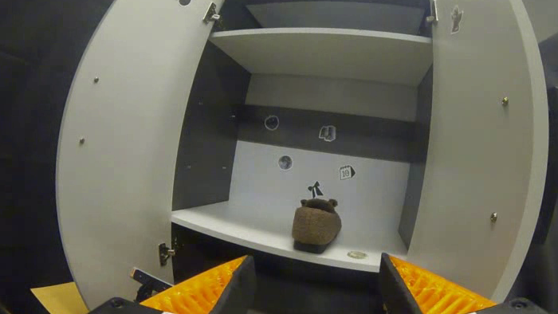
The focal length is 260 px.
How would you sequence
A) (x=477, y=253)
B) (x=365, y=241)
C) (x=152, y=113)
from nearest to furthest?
(x=477, y=253), (x=152, y=113), (x=365, y=241)

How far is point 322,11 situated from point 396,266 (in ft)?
2.126

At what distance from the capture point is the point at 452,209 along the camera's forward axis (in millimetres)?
208

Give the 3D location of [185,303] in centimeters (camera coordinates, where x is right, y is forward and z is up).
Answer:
(-4.5, 9.2, -7.3)

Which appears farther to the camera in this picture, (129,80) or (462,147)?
(129,80)

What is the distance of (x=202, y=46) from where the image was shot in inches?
18.79

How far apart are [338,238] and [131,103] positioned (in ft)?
1.598

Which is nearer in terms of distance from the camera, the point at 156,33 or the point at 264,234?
the point at 156,33

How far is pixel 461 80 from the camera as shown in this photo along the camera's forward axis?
0.220m

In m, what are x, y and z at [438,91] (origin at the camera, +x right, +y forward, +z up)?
(0.231, 0.310, 0.111)

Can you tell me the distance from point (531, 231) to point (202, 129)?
0.588m

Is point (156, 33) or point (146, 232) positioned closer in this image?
point (156, 33)

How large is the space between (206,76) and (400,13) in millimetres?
486

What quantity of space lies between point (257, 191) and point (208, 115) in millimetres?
277

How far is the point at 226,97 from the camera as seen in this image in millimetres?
637

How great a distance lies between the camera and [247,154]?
726mm

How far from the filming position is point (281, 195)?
2.250 feet

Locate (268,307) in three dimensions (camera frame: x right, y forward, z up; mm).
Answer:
(-37, 457, -360)

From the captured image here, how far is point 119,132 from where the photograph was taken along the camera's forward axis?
340 millimetres

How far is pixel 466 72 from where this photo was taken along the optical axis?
20.4 cm

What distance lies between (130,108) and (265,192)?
0.449m

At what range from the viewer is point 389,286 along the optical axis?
11.2 cm

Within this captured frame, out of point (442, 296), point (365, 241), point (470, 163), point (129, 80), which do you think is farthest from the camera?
point (365, 241)
